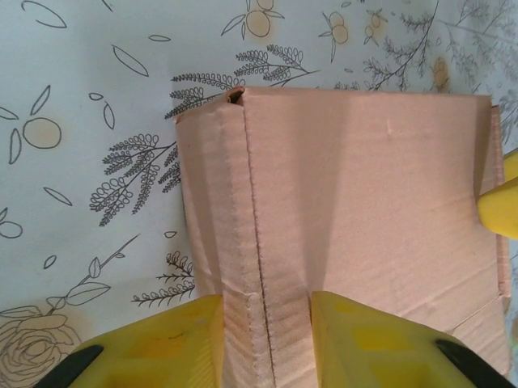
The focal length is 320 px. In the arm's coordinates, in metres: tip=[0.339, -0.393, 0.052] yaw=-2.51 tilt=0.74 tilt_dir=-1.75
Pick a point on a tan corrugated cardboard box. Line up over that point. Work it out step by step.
Tan corrugated cardboard box: at (364, 210)
Going straight down, the gripper lands at: (267, 309)
Error right in the picture ≈ 0.035 m
Error up in the picture ≈ 0.029 m
Picture right, in the arm's axes = (cos(yaw), sin(yaw)) = (cos(-2.51), sin(-2.51)) = (-0.807, -0.590)
Picture up, in the arm's axes = (-sin(yaw), cos(yaw)) = (0.590, -0.807)
Move = error right * picture right + error up * picture up = 0.035 * (-0.807, -0.590) + 0.029 * (0.590, -0.807) = (-0.011, -0.044) m
Goal = tip + move = (0.339, -0.393) + (-0.011, -0.044) = (0.328, -0.437) m
Length of the move = sqrt((-0.011)^2 + (-0.044)^2) = 0.045 m
Already lined up (within 0.02 m)? 0.045 >= 0.02, so no
